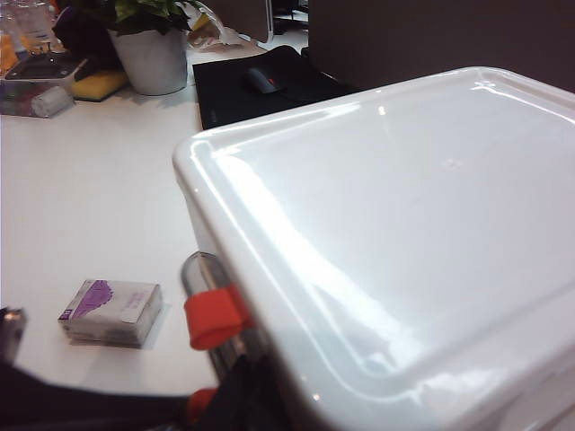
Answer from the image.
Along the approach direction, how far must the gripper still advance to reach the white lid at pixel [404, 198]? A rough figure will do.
About 4 cm

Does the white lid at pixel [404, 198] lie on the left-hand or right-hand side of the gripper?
Right

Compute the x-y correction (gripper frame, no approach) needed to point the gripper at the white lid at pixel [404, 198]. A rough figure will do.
Right 4 cm / up 2 cm

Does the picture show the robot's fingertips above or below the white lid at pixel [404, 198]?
Below

